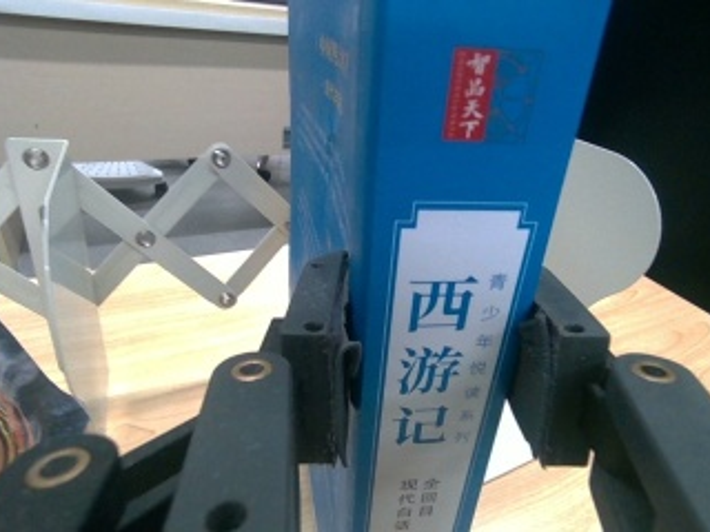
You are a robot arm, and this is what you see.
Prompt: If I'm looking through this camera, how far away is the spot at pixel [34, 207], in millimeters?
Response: 232 millimeters

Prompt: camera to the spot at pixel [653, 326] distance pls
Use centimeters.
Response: 42 centimeters

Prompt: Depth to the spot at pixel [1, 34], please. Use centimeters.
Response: 112 centimeters

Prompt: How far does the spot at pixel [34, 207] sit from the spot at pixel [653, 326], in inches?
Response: 18 inches

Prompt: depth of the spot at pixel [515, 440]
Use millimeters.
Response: 292 millimeters

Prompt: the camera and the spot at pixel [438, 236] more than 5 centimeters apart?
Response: yes

